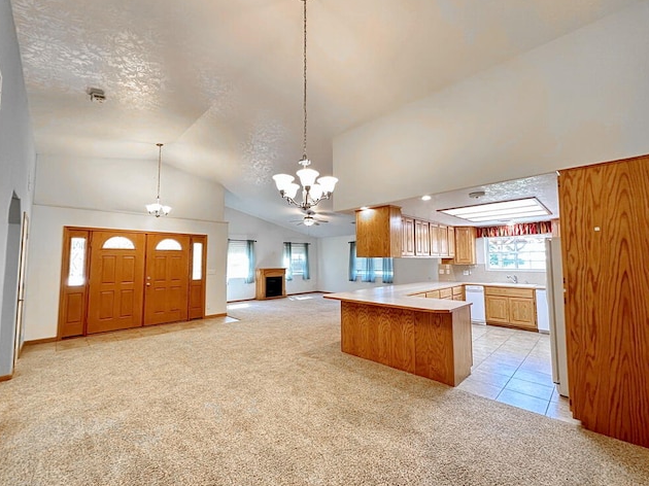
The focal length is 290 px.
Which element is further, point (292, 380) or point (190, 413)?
point (292, 380)

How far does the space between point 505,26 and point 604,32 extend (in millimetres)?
756

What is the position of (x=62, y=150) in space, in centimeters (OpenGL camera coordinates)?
(-470, 165, -515)

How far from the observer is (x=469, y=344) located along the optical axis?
3.57m

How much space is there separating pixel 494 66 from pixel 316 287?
1038 centimetres

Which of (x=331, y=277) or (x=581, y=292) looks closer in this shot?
(x=581, y=292)

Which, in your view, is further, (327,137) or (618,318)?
(327,137)

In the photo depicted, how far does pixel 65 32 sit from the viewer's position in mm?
2525

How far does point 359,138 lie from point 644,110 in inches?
112

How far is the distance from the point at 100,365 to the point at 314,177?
3.91 metres

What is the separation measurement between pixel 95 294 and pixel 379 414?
19.1 feet

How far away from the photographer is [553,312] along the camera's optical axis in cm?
303

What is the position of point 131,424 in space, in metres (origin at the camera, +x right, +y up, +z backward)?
(-1.65, -1.55, -2.46)

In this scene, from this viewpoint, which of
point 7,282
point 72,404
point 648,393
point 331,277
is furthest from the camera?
point 331,277

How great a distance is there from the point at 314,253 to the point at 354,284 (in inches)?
96.5

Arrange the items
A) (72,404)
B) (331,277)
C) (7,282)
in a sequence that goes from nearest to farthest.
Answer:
1. (72,404)
2. (7,282)
3. (331,277)

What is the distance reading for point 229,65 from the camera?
10.4ft

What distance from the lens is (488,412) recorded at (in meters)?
2.61

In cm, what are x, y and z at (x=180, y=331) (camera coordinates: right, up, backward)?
(-288, -176, -577)

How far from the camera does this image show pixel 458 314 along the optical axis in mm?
3392

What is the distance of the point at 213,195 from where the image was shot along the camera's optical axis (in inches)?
288

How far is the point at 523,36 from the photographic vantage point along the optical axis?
8.30 ft

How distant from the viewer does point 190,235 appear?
684cm
